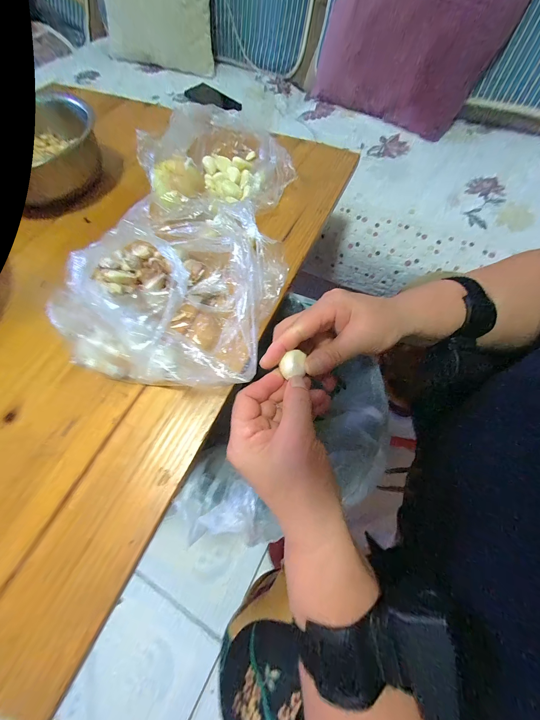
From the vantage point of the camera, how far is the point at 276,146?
0.320 meters

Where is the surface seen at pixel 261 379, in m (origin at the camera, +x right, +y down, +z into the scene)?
(-0.007, 0.016, 0.205)

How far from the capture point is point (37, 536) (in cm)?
19.2

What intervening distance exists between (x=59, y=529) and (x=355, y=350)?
0.274 meters

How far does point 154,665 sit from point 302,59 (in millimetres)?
1551

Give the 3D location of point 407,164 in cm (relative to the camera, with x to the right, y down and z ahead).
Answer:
(30.4, -43.2, 55.0)

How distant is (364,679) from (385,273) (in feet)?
1.823

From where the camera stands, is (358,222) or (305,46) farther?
(305,46)

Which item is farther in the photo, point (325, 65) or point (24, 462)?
point (325, 65)

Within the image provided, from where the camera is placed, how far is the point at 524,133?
56.2 cm

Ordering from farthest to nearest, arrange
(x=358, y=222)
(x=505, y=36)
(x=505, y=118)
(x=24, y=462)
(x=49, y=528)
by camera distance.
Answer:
(x=505, y=36), (x=505, y=118), (x=358, y=222), (x=24, y=462), (x=49, y=528)

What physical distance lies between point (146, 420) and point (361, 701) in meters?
0.233

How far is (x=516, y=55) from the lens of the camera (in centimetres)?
48.7

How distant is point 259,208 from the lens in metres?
0.320

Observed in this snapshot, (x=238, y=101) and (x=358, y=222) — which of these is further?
(x=238, y=101)

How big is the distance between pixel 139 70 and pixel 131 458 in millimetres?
1085

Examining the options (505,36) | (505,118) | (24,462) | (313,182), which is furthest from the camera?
(505,36)

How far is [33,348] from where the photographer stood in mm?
257

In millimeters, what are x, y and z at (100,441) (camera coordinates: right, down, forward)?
(-152, 74, 224)

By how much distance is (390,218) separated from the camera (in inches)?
19.31

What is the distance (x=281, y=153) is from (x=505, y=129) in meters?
0.637

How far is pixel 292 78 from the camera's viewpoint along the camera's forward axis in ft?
2.383

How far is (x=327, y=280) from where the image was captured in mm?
601
